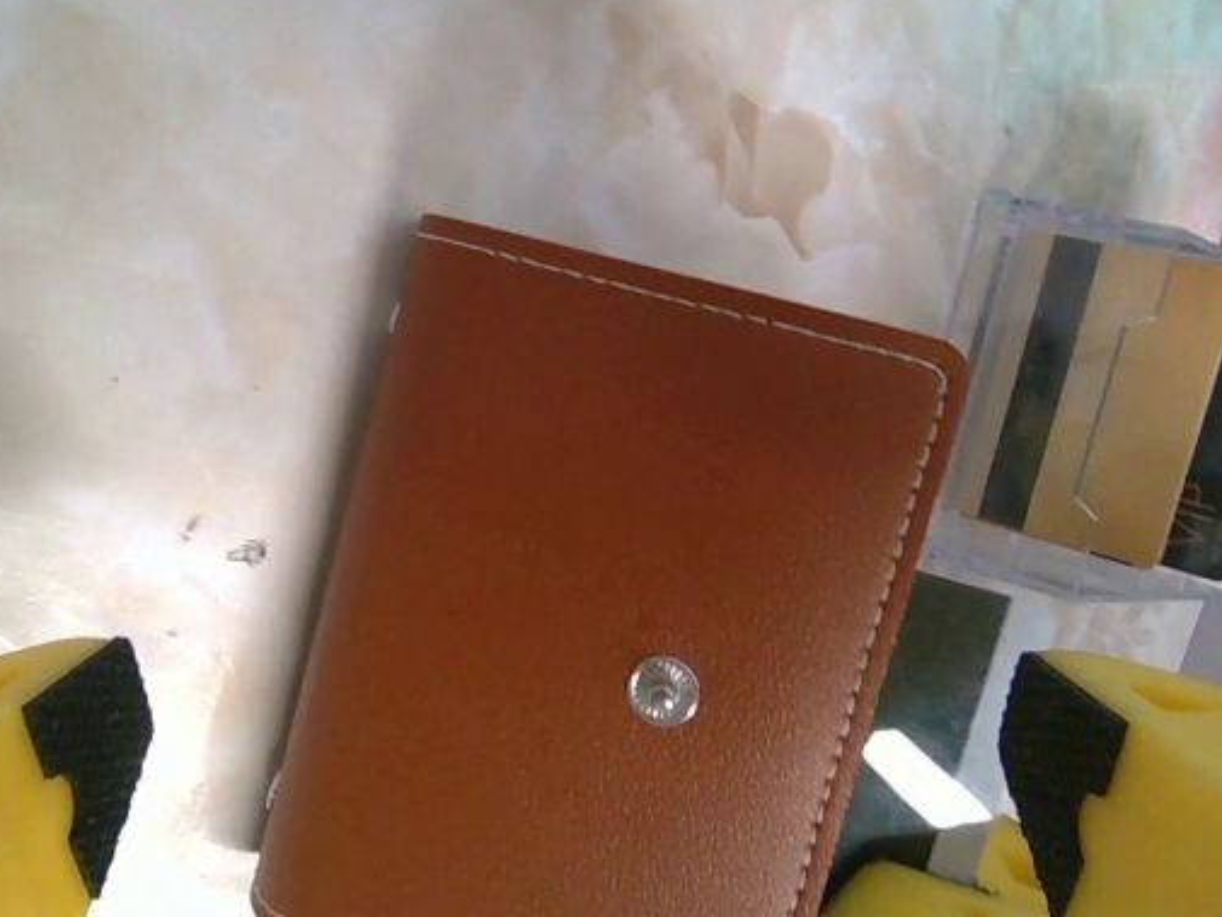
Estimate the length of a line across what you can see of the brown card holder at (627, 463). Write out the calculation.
Actual size ≈ 7.4 cm
Edges: (334, 560), (875, 698)
Apparent size = √((875 - 334)² + (698 - 560)²) = 558 px
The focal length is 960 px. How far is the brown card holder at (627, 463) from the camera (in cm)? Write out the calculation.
Distance = focal length · actual size / apparent size = 960 · 7.4 / 558 = 12.7 cm
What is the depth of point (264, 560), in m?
0.14
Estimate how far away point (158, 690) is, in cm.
13.1
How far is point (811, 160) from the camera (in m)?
0.21
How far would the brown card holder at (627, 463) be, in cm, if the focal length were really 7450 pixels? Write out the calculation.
Distance = focal length · actual size / apparent size = 7450 · 7.4 / 558 = 98.8 cm
